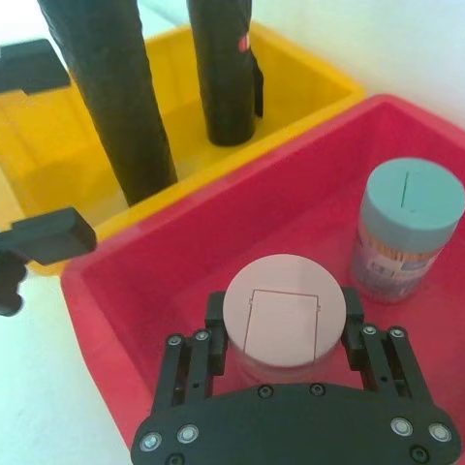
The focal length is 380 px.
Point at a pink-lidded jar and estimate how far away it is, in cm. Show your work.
Location: (285, 308)
Edge pixels: (223, 310), (346, 310)
Apparent size = 346 − 223 = 123 px
Actual size ≈ 4.9 cm
Distance = focal length × actual size / apparent size = 380 × 4.9 / 123 = 15.1 cm
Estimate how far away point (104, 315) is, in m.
0.17
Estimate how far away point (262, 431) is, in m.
0.10
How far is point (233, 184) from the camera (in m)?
0.21
